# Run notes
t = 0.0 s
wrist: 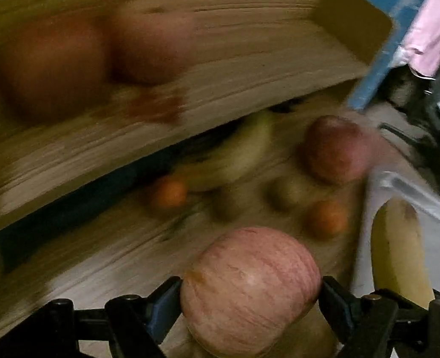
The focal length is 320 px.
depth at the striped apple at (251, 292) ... 5 in
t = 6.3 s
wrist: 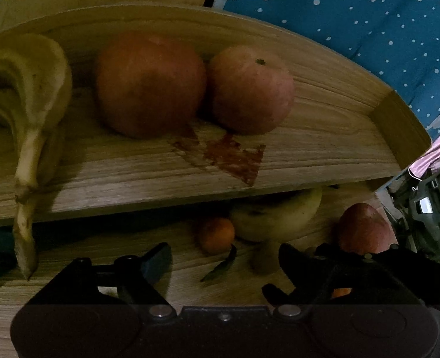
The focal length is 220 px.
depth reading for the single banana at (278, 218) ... 7 in
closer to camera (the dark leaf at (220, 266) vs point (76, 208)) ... point (76, 208)
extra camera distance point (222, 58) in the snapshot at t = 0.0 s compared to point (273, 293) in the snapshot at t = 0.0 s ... 5 in
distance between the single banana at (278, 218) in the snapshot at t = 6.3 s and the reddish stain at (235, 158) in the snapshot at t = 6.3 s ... 3 in
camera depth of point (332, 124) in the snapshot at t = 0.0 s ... 11 in
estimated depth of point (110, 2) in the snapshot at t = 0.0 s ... 8 in
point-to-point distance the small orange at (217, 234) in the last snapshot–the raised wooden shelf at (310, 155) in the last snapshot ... 4 in
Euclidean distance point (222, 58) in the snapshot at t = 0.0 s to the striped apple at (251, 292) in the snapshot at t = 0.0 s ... 8 in
